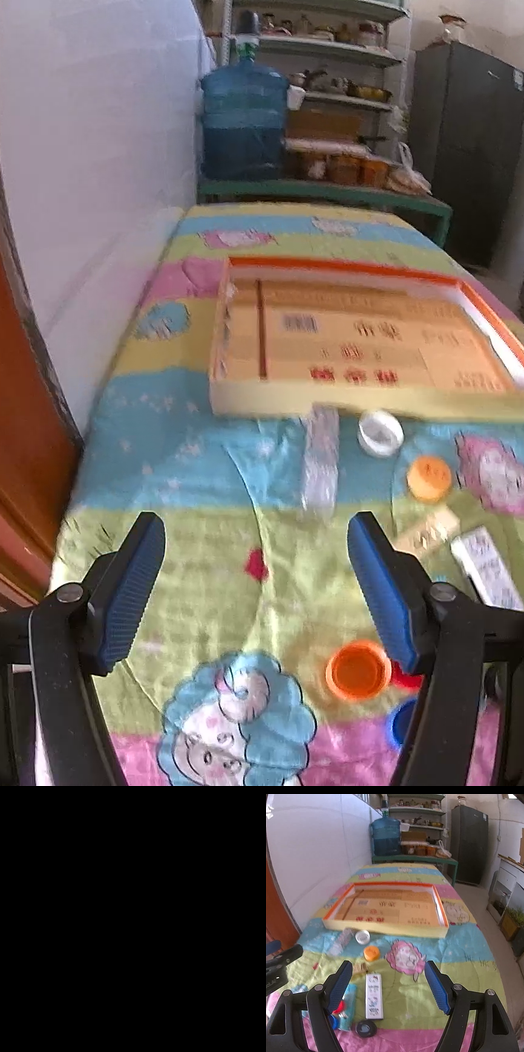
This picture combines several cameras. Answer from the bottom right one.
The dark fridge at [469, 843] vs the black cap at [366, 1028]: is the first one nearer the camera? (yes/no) No.
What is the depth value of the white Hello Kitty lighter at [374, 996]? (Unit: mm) Approximately 160 mm.
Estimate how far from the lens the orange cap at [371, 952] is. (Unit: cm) Roughly 22.1 cm from the viewpoint.
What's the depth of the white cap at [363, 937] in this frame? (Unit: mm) Close to 256 mm.
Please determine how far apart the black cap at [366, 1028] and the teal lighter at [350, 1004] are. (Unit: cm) Looks like 4.5 cm.
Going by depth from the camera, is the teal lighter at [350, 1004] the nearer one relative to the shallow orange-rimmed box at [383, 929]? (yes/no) Yes.
